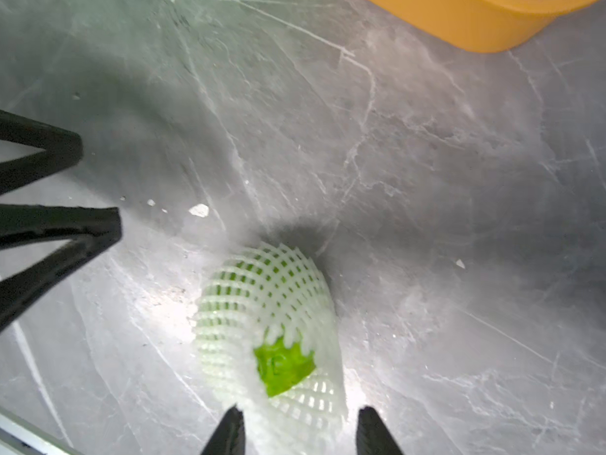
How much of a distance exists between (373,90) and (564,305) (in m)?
0.173

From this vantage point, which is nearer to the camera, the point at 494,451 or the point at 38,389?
the point at 494,451

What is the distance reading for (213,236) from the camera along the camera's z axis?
22.7cm

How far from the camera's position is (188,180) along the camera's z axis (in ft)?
0.748

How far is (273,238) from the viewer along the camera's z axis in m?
0.224

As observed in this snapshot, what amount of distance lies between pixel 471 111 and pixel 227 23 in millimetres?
169

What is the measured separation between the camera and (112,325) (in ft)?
0.761

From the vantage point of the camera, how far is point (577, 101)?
21.0 cm

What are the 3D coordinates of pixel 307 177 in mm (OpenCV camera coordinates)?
(3, -31, 222)

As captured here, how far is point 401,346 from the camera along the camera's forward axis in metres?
0.218

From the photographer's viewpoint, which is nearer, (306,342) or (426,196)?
(306,342)

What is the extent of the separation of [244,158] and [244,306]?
100mm

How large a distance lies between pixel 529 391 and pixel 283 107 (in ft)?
0.763

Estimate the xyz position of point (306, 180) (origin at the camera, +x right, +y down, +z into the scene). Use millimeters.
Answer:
(2, -29, 222)

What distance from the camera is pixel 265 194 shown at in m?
0.224

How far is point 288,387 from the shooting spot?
0.524 ft

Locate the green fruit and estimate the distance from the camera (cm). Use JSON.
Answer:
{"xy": [284, 365], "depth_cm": 16.2}

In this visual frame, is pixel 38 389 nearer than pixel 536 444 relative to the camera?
No
